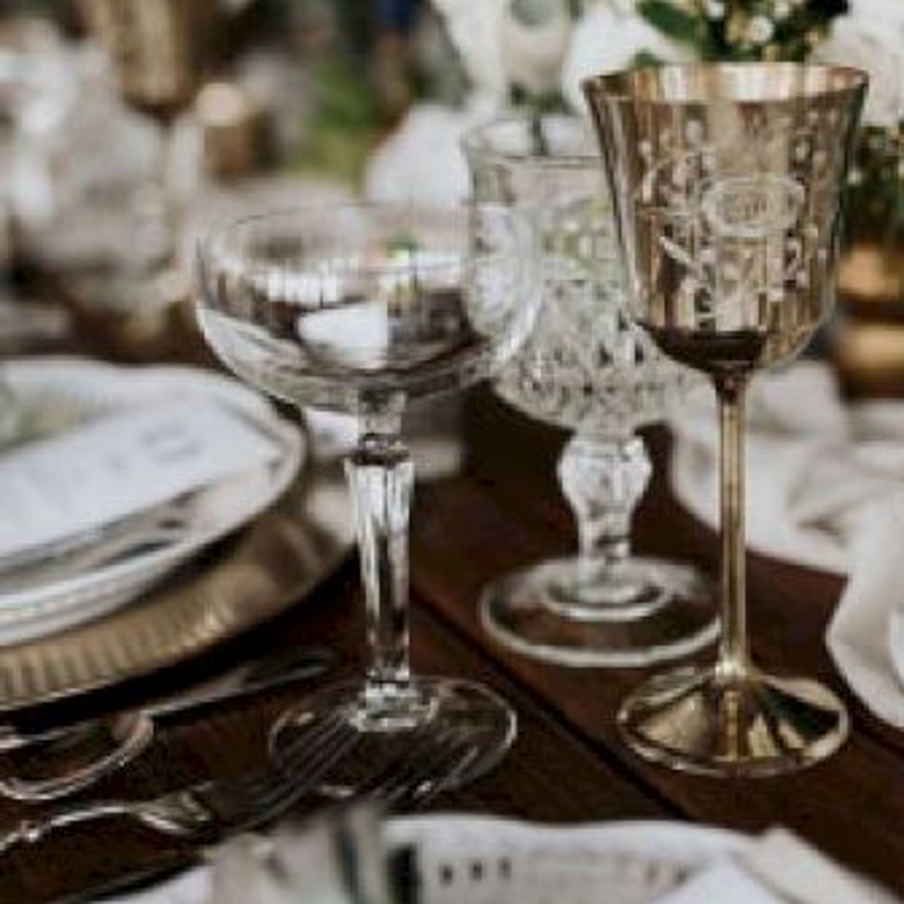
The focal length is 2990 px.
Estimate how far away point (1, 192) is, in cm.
144.1
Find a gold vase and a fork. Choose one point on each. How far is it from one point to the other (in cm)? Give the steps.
Gold vase: at (889, 326), depth ~ 112.6 cm
Fork: at (429, 770), depth ~ 74.0 cm
Difference in the image plane ~ 19.7 cm
Depth difference = 112.6 - 74.0 = 38.6 cm
Distance = sqrt(difference in the image plane**2 + depth difference**2) = sqrt(19.7**2 + 38.6**2) = 43.3 cm
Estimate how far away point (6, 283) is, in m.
1.335
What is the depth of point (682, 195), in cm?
71.0
